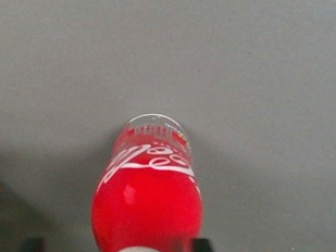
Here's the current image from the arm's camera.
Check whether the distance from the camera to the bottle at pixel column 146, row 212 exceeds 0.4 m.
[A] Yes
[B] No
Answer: [B] No
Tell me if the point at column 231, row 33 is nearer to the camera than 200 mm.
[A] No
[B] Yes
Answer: [A] No
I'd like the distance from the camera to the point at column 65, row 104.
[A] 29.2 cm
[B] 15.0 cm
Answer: [A] 29.2 cm
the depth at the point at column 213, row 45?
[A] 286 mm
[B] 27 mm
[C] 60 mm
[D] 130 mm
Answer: [A] 286 mm
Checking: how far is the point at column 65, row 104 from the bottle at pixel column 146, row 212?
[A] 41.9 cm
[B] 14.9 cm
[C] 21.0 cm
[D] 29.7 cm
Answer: [B] 14.9 cm
